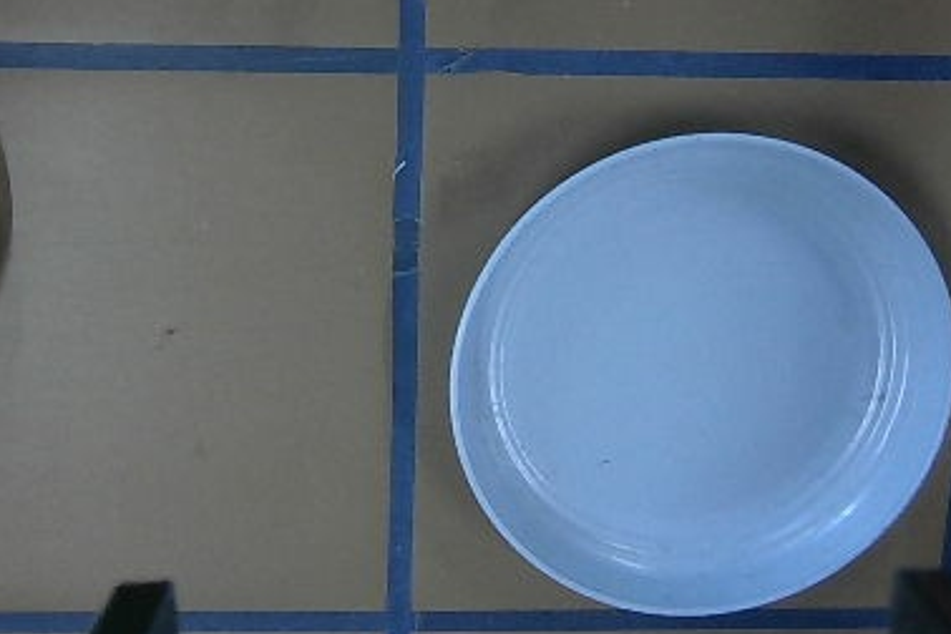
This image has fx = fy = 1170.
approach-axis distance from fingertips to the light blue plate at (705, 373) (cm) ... 31.5
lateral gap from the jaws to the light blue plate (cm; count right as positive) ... 9.6
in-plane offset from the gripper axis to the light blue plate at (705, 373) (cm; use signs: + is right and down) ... (9.6, 5.6)
